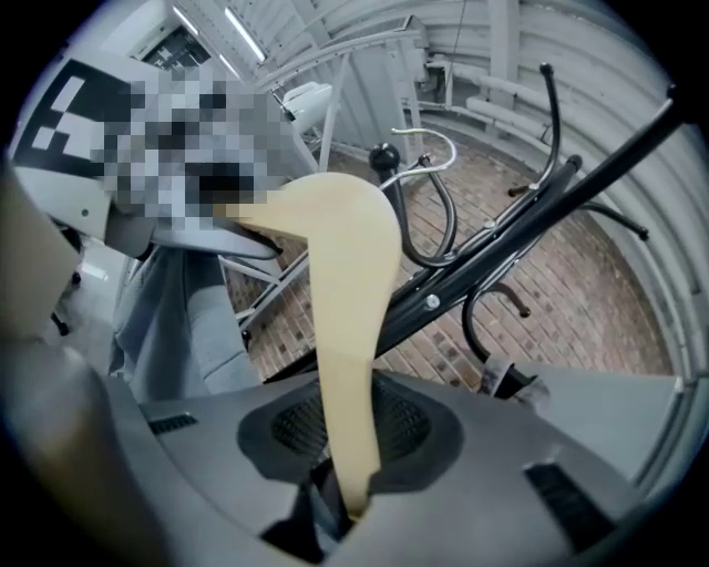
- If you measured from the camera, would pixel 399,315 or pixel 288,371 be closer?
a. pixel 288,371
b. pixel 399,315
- b. pixel 399,315
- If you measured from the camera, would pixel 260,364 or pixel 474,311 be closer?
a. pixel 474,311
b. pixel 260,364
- a. pixel 474,311
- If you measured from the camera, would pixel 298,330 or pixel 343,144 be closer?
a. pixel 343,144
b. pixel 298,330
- b. pixel 298,330
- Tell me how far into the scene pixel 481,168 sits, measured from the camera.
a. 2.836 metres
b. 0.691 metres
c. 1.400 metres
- b. 0.691 metres
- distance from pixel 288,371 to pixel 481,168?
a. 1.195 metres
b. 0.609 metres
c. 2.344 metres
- a. 1.195 metres
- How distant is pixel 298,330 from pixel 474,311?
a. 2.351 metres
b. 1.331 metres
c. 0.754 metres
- c. 0.754 metres
